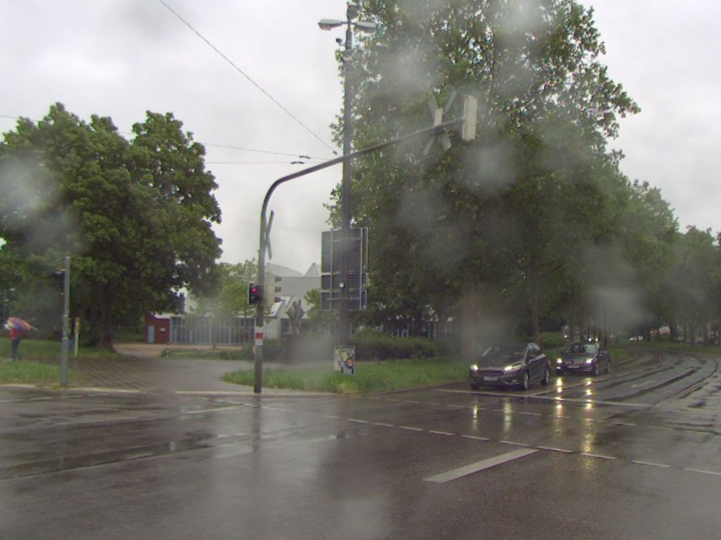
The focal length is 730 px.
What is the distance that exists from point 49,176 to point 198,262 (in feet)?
31.7

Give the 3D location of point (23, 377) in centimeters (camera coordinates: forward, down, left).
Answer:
(2009, 283, 924)

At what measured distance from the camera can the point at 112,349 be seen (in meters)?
37.0

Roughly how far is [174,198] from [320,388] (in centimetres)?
2101

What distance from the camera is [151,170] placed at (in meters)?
41.0

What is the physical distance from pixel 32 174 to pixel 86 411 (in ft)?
87.5

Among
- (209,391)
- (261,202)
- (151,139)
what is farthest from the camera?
(151,139)

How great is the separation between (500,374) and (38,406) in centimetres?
1298

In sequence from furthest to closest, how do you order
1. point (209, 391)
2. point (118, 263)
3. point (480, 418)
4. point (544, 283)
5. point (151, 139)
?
1. point (544, 283)
2. point (151, 139)
3. point (118, 263)
4. point (480, 418)
5. point (209, 391)

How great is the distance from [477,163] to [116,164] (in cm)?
1955

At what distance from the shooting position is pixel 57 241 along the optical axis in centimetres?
3819

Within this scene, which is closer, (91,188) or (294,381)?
(294,381)

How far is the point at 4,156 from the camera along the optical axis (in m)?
34.8

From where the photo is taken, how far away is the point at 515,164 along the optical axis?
98.8 ft

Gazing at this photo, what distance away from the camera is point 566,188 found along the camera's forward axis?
101 ft

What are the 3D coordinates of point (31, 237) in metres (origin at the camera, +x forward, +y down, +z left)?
(39.02, -1.64, 17.36)

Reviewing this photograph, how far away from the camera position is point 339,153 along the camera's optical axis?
1671cm

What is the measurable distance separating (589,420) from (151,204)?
1327 inches

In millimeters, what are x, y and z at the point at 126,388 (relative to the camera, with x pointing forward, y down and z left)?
(17546, 2767, 5634)

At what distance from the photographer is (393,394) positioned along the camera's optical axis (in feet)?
72.3

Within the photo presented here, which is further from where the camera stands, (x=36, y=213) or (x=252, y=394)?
(x=36, y=213)

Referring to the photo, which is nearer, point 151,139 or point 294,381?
point 294,381

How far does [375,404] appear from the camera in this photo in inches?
824
